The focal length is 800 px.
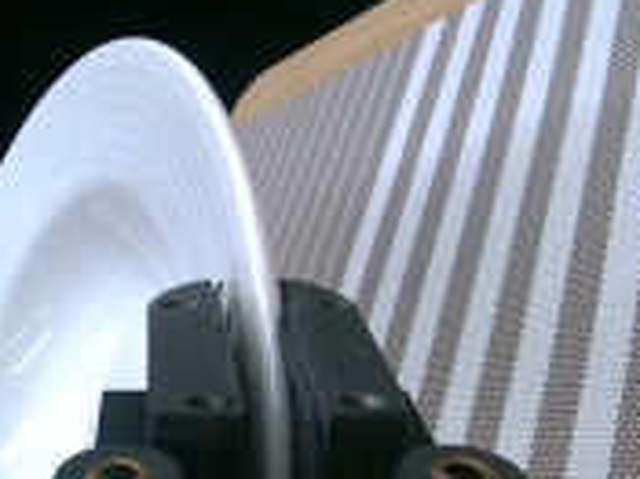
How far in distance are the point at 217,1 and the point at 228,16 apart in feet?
0.101

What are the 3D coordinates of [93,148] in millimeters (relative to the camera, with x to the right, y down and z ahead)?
(-52, -21, 180)

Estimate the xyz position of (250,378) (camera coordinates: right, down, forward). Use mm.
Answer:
(-8, 16, 92)

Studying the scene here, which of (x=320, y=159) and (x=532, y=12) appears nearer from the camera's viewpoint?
(x=532, y=12)

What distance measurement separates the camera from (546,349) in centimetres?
24.2

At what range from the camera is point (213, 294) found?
10.3cm

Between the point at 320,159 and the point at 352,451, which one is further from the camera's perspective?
the point at 320,159

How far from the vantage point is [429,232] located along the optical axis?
0.312m

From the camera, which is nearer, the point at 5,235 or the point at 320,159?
the point at 5,235

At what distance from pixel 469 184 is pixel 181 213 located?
7.06 inches

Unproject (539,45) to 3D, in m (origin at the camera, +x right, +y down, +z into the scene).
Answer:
(0.082, -0.074, 0.332)

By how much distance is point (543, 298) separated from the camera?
25.4 centimetres

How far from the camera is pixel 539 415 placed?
0.230 meters

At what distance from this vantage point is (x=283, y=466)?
3.30 inches

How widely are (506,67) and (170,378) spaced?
0.940 feet

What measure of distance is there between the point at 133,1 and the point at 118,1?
0.027 metres

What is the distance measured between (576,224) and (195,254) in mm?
157

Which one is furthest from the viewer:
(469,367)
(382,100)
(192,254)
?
(382,100)

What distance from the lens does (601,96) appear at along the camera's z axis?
29.1cm

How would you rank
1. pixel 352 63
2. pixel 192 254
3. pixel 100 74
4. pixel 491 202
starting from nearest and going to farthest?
pixel 192 254, pixel 100 74, pixel 491 202, pixel 352 63

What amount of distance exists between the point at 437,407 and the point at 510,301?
4.0cm

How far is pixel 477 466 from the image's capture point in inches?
2.83

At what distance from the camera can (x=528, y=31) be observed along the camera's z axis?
13.56 inches
